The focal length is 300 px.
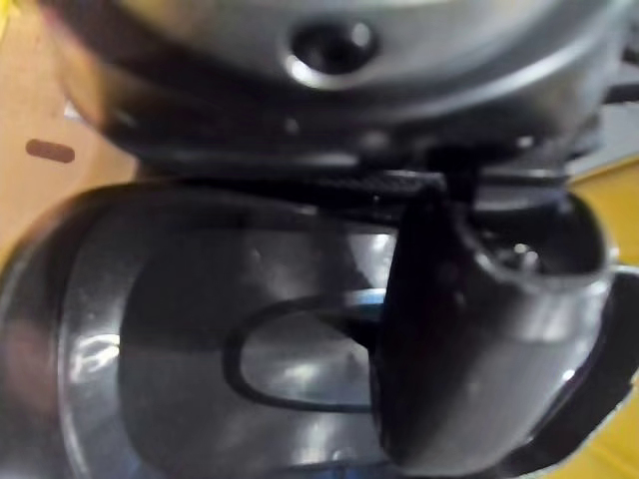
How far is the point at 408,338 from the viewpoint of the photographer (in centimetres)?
6.4

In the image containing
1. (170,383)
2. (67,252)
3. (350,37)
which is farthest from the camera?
(170,383)

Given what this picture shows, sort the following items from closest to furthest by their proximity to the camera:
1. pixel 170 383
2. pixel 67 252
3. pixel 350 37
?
pixel 350 37 < pixel 67 252 < pixel 170 383

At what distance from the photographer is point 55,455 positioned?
93 mm

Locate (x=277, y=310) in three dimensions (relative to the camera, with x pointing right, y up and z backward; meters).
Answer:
(-0.020, -0.019, -0.104)

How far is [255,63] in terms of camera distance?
1.60 inches

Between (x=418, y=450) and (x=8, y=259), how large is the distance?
10.4 cm

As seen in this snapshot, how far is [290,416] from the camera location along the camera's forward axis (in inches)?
4.83

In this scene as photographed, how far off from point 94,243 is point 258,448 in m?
0.102

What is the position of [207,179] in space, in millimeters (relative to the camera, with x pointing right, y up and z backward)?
(-28, 17, -67)

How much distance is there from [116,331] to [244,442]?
68mm

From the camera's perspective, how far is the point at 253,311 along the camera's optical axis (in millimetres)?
102

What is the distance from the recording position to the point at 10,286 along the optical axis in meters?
0.067

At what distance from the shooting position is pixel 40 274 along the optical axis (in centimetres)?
7.4

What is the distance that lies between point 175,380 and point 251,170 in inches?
3.59

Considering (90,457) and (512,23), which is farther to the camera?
(90,457)

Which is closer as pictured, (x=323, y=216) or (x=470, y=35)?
(x=470, y=35)

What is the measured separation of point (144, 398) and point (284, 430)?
55 mm

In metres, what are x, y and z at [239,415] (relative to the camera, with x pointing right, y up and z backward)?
(-0.037, -0.064, -0.119)

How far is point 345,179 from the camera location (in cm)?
6.5

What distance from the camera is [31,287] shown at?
0.240ft

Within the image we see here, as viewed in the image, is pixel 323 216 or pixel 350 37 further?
pixel 323 216
